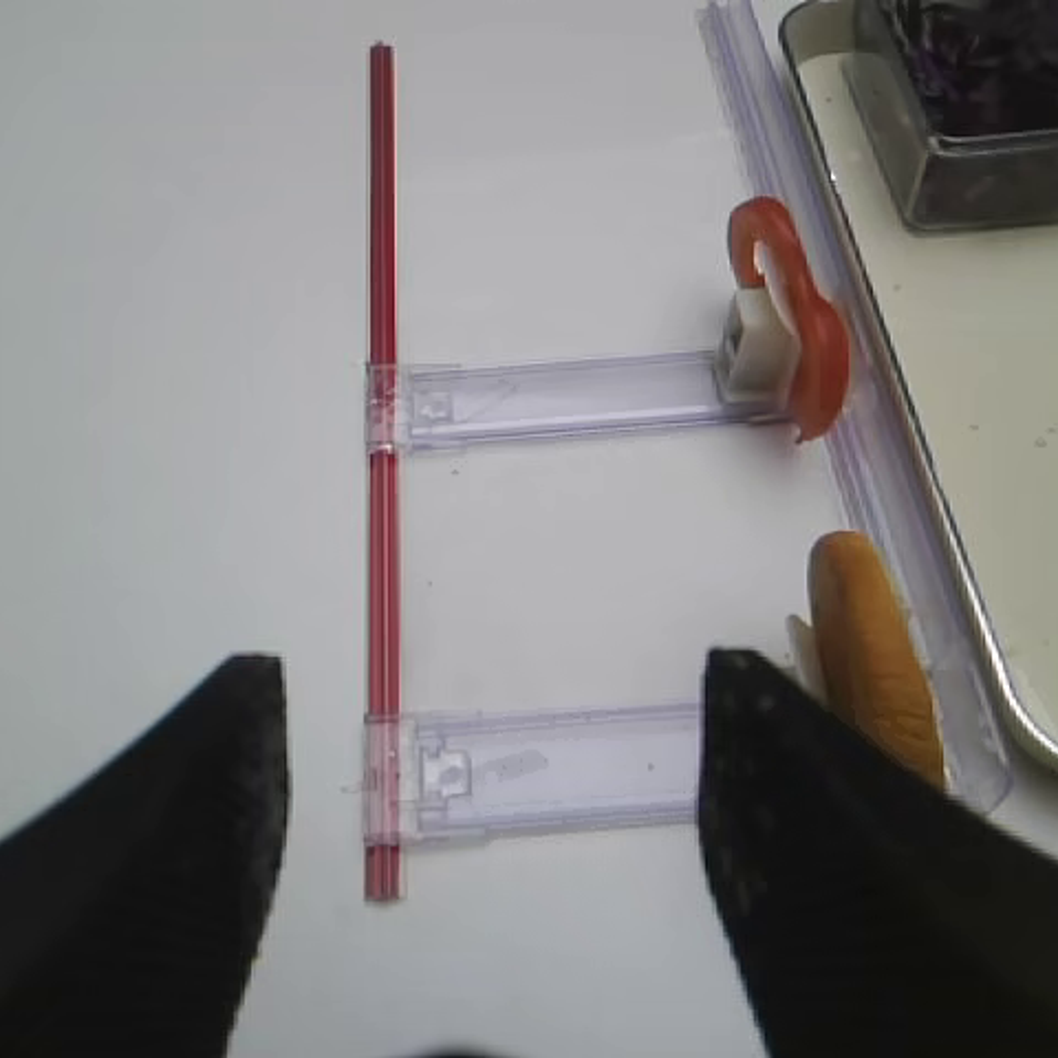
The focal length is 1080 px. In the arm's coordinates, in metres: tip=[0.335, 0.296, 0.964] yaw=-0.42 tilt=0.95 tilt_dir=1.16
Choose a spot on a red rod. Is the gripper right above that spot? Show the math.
Red rod: pixel (380, 441)
Spot straight below the gripper: (498, 999)
Error right in the image ≈ -0.040 m
Error up in the image ≈ 0.188 m
Image right, in the arm's axes = (cos(yaw), sin(yaw)) = (cos(-0.42), sin(-0.42)) = (0.913, -0.408)
Image up, in the arm's axes = (-sin(yaw), cos(yaw)) = (0.408, 0.913)
Move = error right · image right + error up · image up = -0.040 · (0.913, -0.408) + 0.188 · (0.408, 0.913) = (0.040, 0.188) m
Target = tip + move = (0.335, 0.296) + (0.040, 0.188) = (0.375, 0.484) m
Distance to move = √(0.040² + 0.188²) = 0.192 m
Lined up (within 0.02 m)? 0.192 ≥ 0.02, so no
